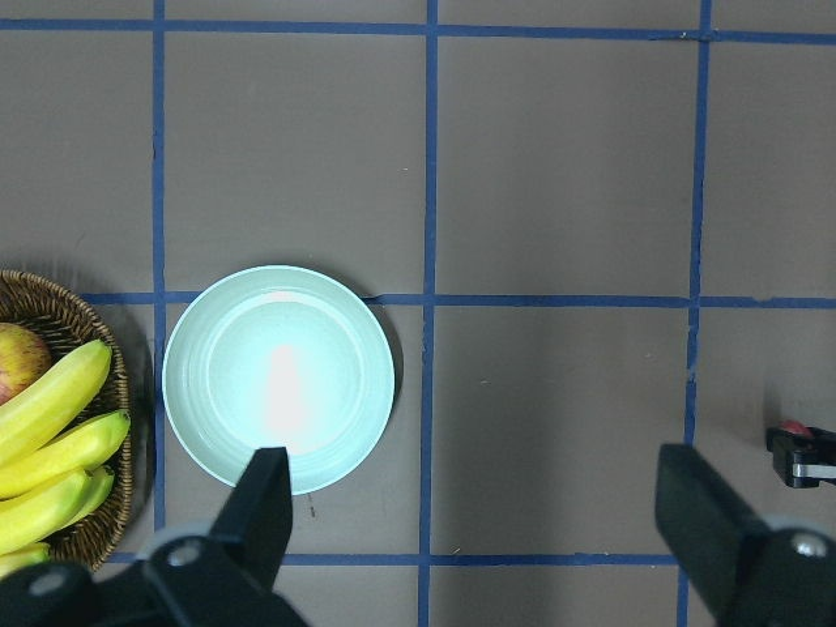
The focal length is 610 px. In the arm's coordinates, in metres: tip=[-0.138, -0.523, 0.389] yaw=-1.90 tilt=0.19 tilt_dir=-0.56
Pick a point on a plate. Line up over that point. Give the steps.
Plate: pixel (277, 359)
Spot straight below the gripper: (433, 346)
Offset right in the picture: about -0.137 m
Offset up in the picture: about -0.009 m
Picture right, in the arm's axes = (cos(yaw), sin(yaw)) = (cos(-1.90), sin(-1.90)) = (-0.323, -0.946)
Picture up, in the arm's axes = (-sin(yaw), cos(yaw)) = (0.946, -0.323)
Move = offset right * picture right + offset up * picture up = -0.137 * (-0.323, -0.946) + (-0.009) * (0.946, -0.323) = (0.036, 0.133) m
Goal = tip + move = (-0.138, -0.523) + (0.036, 0.133) = (-0.102, -0.390) m
Distance to move = sqrt(0.036^2 + 0.133^2) = 0.138 m
Lined up to begin with (within 0.02 m)? 0.138 >= 0.02, so no
